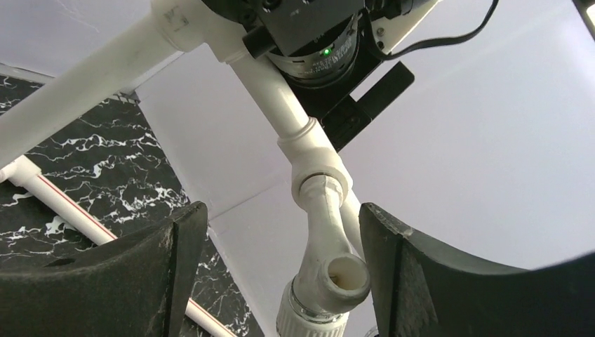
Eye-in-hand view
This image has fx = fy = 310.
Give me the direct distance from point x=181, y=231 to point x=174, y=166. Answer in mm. They're about 719 millimeters apart.
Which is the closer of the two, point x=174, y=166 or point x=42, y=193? Point x=42, y=193 is closer.
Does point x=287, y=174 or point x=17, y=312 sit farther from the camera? I think point x=287, y=174.
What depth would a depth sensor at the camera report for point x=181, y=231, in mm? Around 114 millimeters.
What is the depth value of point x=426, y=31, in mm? About 683 millimeters from the camera.
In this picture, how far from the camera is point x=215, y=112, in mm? Around 771 millimeters.
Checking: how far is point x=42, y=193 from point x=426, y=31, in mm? 778 millimeters or so.
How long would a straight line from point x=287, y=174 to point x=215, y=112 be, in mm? Roughly 242 millimeters.
